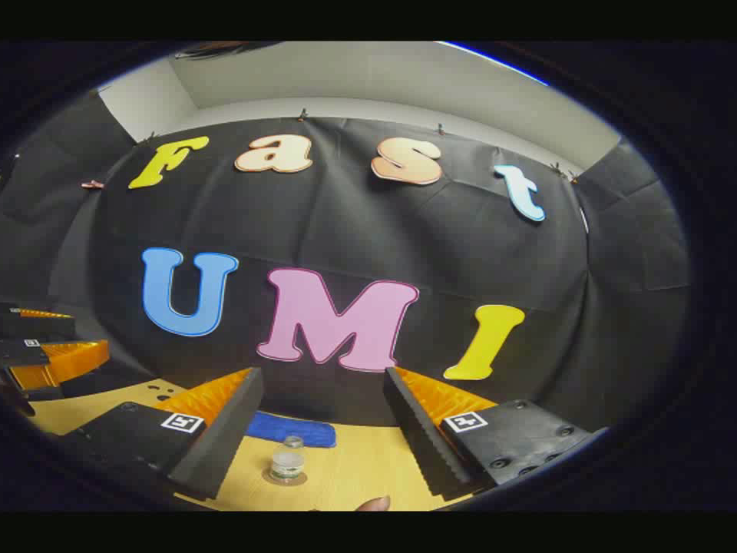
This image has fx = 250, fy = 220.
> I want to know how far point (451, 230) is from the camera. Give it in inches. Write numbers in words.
twenty-seven inches
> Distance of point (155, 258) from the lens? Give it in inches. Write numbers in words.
twenty-two inches
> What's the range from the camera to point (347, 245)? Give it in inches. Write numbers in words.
twenty-six inches
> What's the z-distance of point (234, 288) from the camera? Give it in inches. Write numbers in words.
twenty-four inches
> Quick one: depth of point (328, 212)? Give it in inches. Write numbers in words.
twenty-six inches
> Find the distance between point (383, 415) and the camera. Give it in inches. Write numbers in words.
twenty-six inches
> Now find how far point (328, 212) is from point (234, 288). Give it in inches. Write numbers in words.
fourteen inches
